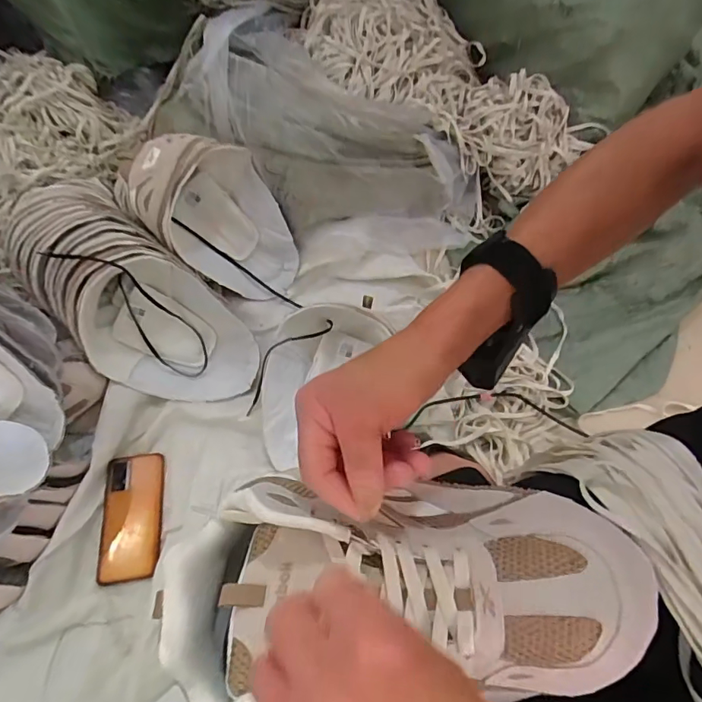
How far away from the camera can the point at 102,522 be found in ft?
2.153

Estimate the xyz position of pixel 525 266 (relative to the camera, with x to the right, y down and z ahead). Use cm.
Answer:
(10.1, -4.9, 27.7)

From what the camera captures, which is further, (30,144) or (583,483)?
(30,144)

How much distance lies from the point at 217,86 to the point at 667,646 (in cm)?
86.7

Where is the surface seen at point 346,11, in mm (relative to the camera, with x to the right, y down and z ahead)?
(-7, -589, 844)

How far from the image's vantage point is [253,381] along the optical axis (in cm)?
72.0

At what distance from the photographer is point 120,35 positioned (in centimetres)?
95.8

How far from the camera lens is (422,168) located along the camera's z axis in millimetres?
796

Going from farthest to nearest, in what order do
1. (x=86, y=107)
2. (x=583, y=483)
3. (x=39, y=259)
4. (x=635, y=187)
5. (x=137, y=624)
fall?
1. (x=86, y=107)
2. (x=39, y=259)
3. (x=137, y=624)
4. (x=583, y=483)
5. (x=635, y=187)

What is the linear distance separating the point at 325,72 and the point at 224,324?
41.9 centimetres

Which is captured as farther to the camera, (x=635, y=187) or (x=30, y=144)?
(x=30, y=144)

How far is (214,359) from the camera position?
734 millimetres

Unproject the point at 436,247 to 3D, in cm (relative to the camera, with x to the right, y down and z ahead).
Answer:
(15.4, -18.6, 86.5)

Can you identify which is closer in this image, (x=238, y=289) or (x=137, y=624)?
(x=137, y=624)

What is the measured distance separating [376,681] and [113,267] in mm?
633

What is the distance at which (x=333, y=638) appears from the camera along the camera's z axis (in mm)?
162

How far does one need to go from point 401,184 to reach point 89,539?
0.702m

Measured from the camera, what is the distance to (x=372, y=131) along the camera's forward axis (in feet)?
2.445

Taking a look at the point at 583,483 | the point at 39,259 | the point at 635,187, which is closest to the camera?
the point at 635,187

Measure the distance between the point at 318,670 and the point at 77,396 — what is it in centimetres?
63.4

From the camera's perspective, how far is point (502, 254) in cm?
27.4

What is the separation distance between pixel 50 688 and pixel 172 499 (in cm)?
23.6

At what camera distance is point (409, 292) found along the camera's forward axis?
825 mm
